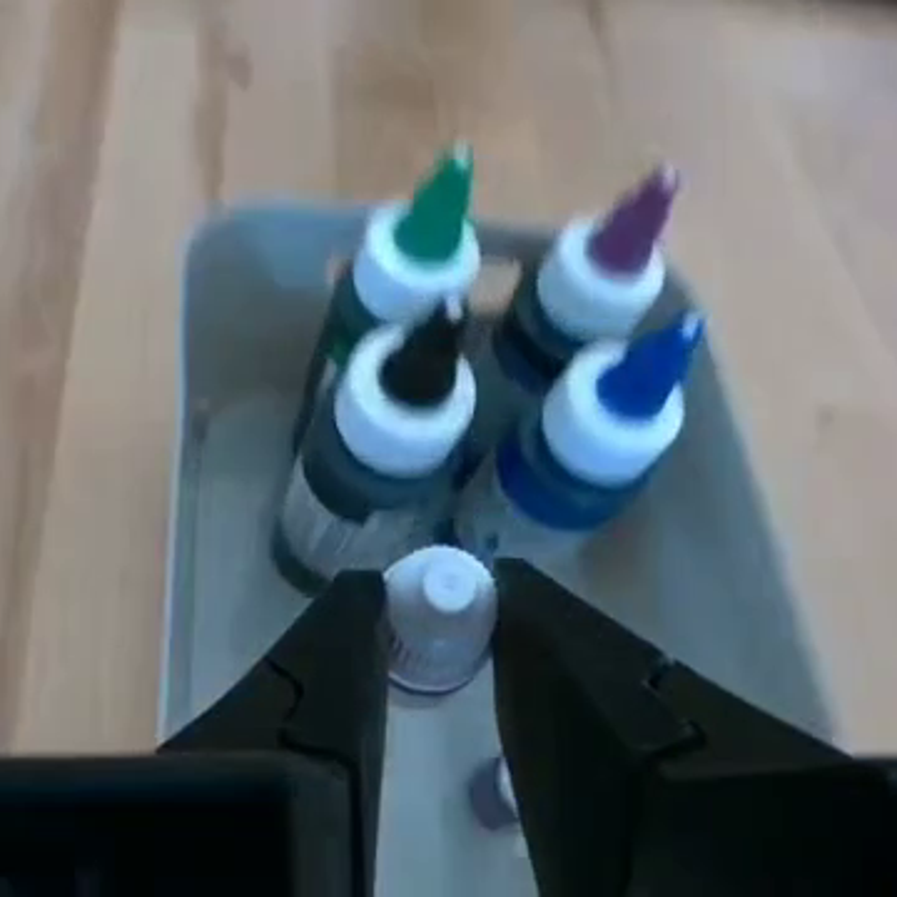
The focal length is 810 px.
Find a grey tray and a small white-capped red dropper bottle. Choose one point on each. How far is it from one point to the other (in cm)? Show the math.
Grey tray: at (208, 499), depth: about 24.7 cm
Small white-capped red dropper bottle: at (432, 619), depth: about 8.9 cm
Gap across the image: about 5.4 cm
Depth gap = 24.7 - 8.9 = 15.8 cm
Distance = sqrt(gap across the image^2 + depth gap^2) = sqrt(5.4^2 + 15.8^2) = 16.7 cm
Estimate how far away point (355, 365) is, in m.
0.165
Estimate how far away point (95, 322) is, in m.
0.273
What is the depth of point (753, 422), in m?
0.311
